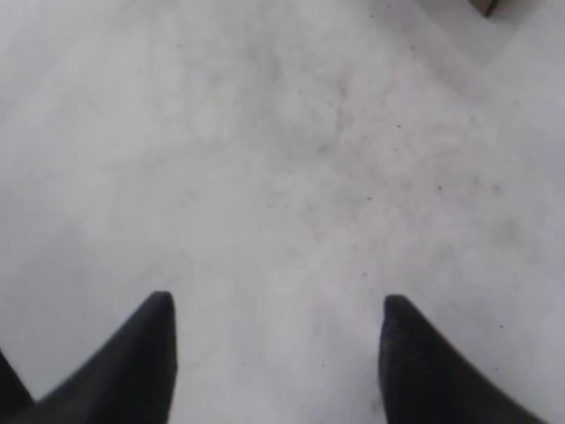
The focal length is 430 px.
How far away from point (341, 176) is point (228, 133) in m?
0.08

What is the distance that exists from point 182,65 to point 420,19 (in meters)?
0.16

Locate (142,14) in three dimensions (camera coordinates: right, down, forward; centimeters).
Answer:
(-9.9, -12.6, 31.3)

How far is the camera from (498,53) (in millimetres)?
273

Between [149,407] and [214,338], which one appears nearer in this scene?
[149,407]

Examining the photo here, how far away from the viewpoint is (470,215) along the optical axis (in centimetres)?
26.6

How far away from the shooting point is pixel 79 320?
1.014 feet

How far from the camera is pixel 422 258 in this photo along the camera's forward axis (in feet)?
0.88

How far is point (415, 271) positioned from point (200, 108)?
0.568 ft

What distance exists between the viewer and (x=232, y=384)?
0.28m

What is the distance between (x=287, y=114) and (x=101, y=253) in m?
0.16

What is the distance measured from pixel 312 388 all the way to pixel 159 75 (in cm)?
22.9

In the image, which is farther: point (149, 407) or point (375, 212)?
point (375, 212)

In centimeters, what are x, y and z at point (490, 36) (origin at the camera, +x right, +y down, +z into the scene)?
(12.7, -9.7, 27.4)

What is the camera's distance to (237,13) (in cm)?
30.7

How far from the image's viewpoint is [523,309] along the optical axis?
255 millimetres

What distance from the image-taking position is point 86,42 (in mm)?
325

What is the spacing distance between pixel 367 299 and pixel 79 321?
0.648 ft

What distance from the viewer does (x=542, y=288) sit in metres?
0.25

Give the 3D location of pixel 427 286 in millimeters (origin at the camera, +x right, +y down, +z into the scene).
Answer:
(86, 55, 265)

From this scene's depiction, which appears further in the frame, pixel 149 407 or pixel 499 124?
pixel 499 124
